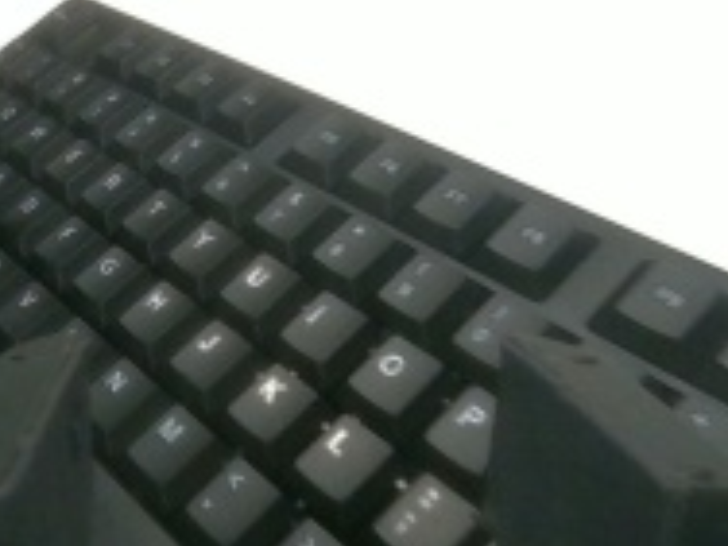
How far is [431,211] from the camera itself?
0.605 ft

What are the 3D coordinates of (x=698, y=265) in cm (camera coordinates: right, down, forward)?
(6.0, -0.1, 16.6)

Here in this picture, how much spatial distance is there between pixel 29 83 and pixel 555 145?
0.15 meters

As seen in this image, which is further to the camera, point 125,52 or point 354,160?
point 125,52

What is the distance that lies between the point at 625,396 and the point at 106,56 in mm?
207

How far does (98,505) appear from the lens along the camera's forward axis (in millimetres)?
150

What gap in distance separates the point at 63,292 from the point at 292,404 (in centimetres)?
7.1

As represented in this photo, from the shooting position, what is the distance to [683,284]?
0.530 feet

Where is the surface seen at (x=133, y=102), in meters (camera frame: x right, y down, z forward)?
(-0.065, -0.048, 0.232)

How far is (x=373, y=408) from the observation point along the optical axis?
15.6 cm

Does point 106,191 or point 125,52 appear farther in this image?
point 125,52

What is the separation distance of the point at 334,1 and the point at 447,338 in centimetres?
15.1

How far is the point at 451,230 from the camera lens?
0.18 meters

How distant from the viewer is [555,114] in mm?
227

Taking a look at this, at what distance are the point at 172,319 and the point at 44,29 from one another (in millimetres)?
144

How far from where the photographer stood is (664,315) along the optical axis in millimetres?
157

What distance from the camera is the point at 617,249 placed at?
17.3cm

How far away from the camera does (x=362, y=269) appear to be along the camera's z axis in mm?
177

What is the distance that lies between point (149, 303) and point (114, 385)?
2.2cm

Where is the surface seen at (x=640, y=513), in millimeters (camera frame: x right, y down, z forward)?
(23, 21, 75)

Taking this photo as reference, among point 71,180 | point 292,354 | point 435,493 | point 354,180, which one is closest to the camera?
point 435,493

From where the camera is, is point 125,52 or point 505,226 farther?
point 125,52

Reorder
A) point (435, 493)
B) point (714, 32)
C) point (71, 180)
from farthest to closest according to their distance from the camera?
1. point (714, 32)
2. point (71, 180)
3. point (435, 493)
